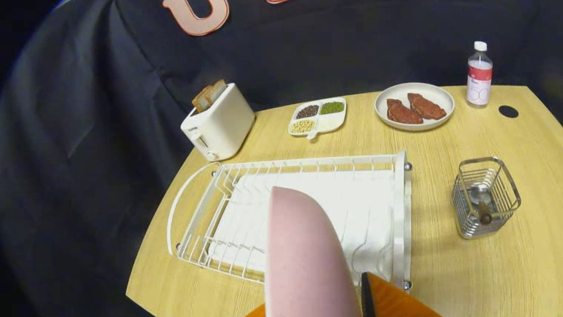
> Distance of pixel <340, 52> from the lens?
approximately 0.619m
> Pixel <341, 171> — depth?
approximately 0.449m
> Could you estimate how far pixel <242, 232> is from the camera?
approximately 0.447m
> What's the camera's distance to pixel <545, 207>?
approximately 0.206m
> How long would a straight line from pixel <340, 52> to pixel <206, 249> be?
approximately 0.663m
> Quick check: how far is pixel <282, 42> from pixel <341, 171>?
approximately 0.490m
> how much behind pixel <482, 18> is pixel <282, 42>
approximately 0.302m
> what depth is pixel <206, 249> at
approximately 0.455m
